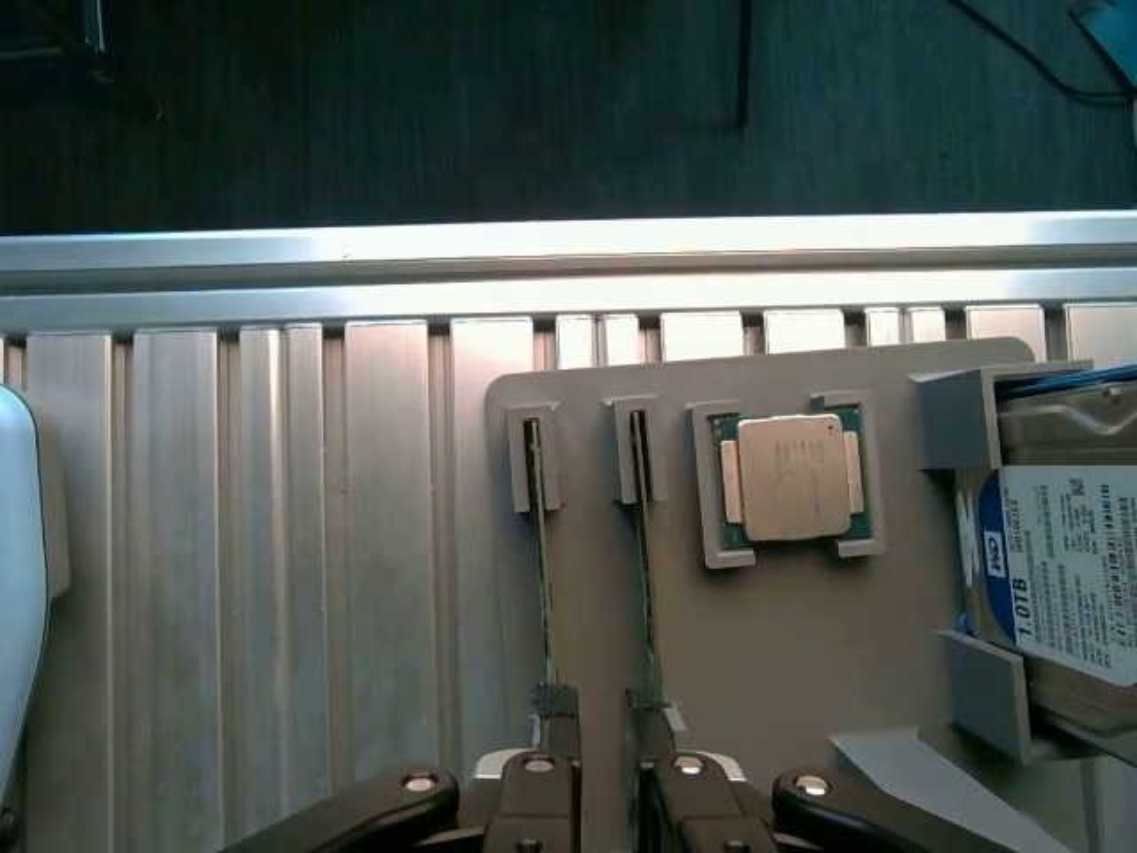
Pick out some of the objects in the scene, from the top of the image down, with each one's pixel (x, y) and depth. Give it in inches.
1. silver CPU processor: [793, 470]; 9.6 in
2. gray plastic tray: [766, 661]; 10.0 in

